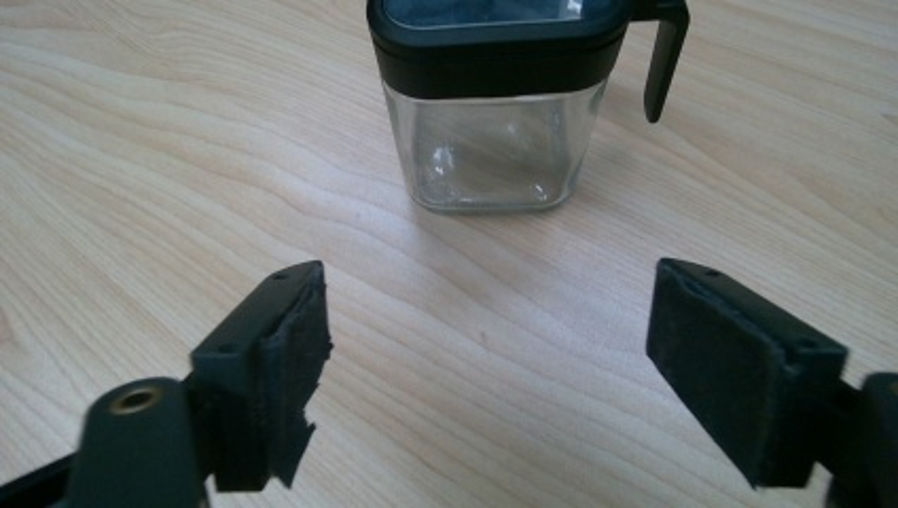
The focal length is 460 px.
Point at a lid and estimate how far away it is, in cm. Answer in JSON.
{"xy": [460, 47], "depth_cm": 12.1}
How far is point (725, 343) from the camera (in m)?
0.08
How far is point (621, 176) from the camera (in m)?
0.20
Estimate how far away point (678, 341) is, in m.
0.09
